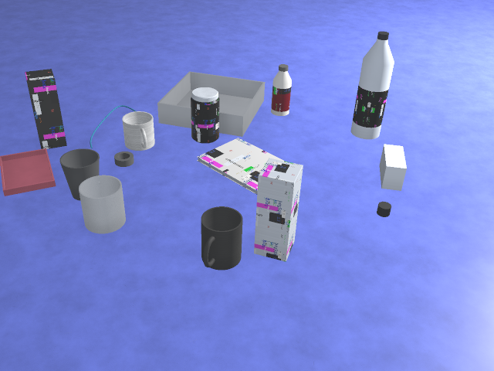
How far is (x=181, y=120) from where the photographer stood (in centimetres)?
156.8

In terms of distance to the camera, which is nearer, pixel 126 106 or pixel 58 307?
pixel 58 307

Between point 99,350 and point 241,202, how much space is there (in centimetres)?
50.8

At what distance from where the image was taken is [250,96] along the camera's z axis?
176.0cm

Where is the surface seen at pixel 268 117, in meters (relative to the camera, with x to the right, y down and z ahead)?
(0.068, -0.218, 1.653)

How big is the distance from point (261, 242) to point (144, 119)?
0.604m

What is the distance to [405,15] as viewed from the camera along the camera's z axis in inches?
107.40

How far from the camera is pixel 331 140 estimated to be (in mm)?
1544

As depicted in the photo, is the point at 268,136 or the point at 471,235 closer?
the point at 471,235

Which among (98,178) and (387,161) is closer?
(98,178)

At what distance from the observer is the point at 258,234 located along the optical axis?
3.521ft

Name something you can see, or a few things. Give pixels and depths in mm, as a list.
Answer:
- bin (229, 101): 1738 mm
- mug (103, 209): 1107 mm

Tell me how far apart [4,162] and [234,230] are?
28.77 inches

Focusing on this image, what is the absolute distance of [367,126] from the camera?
1.533m

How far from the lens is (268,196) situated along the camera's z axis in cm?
101.4

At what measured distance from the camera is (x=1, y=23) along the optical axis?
235.4cm

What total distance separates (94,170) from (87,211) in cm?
13.0

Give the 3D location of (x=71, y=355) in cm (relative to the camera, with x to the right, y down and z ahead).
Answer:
(-30.0, 28.9, 87.5)
